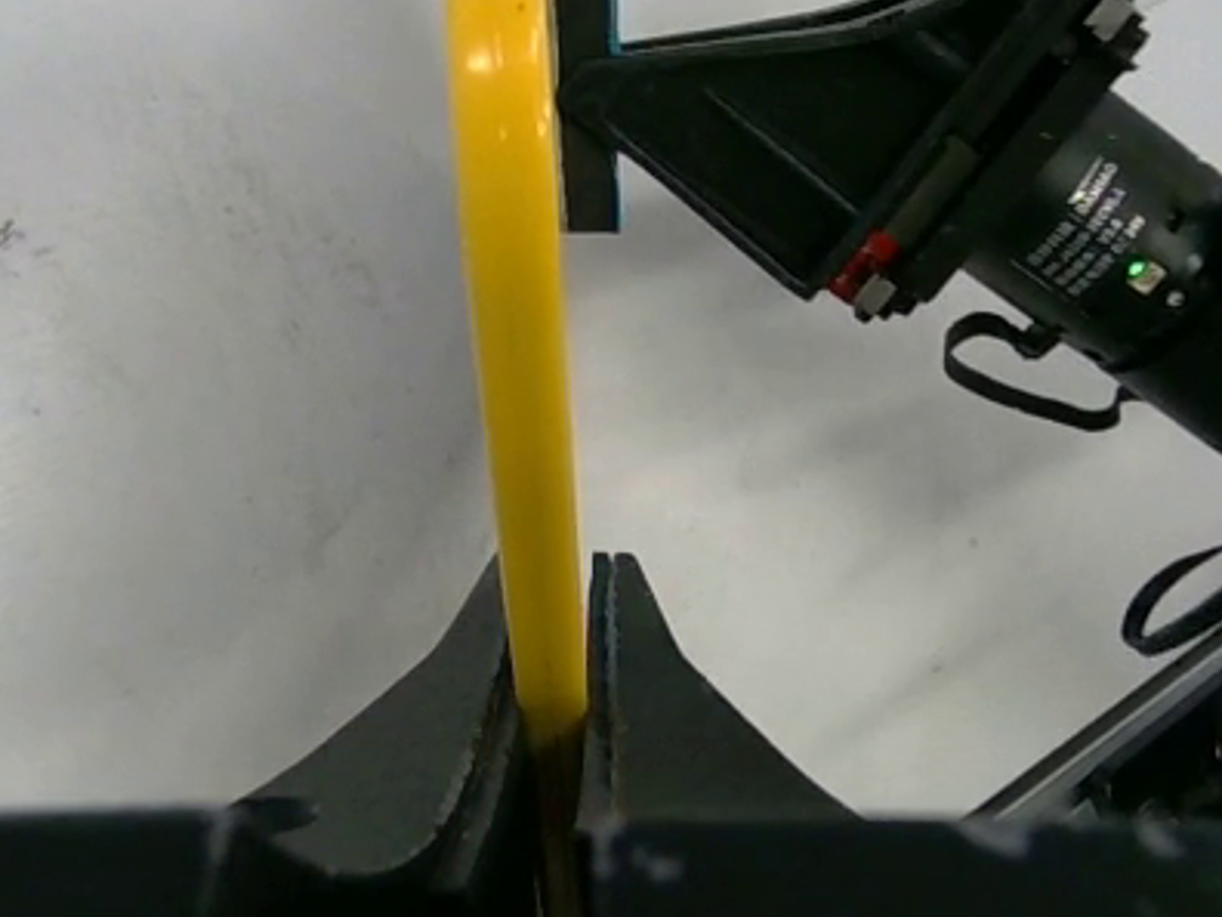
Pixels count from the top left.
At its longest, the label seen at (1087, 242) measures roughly 1.1 inches.
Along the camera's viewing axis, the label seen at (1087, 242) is 11.3 inches out.
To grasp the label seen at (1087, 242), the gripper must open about 0.7 inches.
